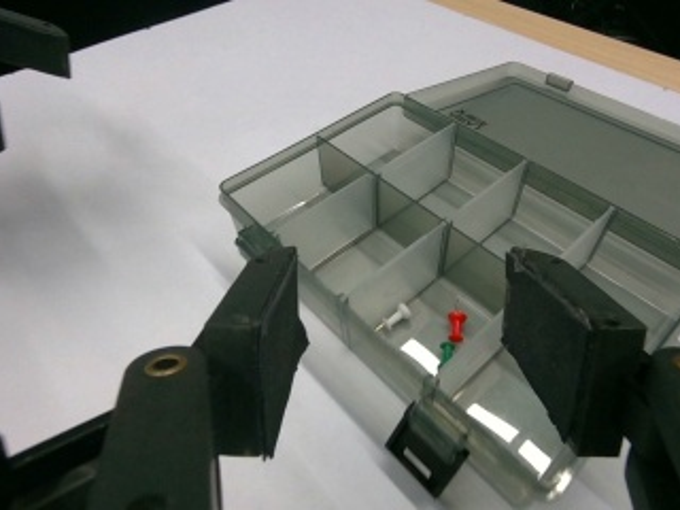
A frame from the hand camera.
(1) Of the surface at [347, 319] and the surface at [619, 400], which lies nearer to the camera?
Solution: surface at [619, 400]
(2) Tell me the distance between the camera and the surface at [487, 107]. Give it in mm.
Solution: 333
(3) Is it the surface at [83, 347] or the surface at [132, 409] that's closer to the camera?
Solution: surface at [132, 409]
(4) What's the camera depth reading for the surface at [568, 292], in mm?
Solution: 76
(5) How far does the surface at [241, 370] lie from the point of view of this shot, in mm?
Solution: 70
